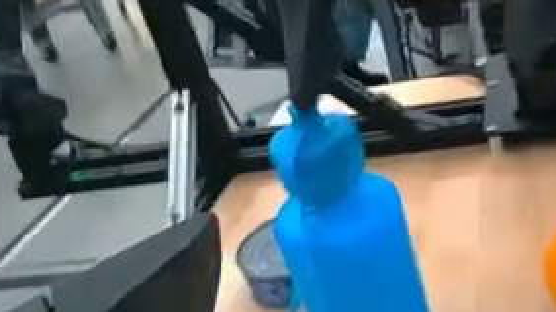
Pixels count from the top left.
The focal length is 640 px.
- Next, the distance between the surface at <488, 187> and the surface at <136, 112>.
Options: 305 cm | 183 cm | 509 cm
- 305 cm
- Does the surface at <136, 112> appear closer to the camera than the surface at <488, 187> in this picture?
Options: No | Yes
- No
- Depth to the surface at <308, 138>, please.
Options: 32 cm | 114 cm | 215 cm | 61 cm
- 32 cm
- Depth of the surface at <53, 169> from the viewer?
Options: 127 cm | 194 cm | 54 cm | 82 cm
- 82 cm
- Which has the larger distance to the camera, the surface at <316, 118> or the surface at <136, 220>?
Options: the surface at <136, 220> | the surface at <316, 118>
- the surface at <136, 220>
- The surface at <441, 242> — depth?
Options: 35 cm | 74 cm | 24 cm | 51 cm
- 51 cm
- Not the pixel distance, the real one: how far is the surface at <136, 220> from the surface at <53, 169>?
Options: 95 cm | 27 cm | 50 cm | 178 cm
- 178 cm
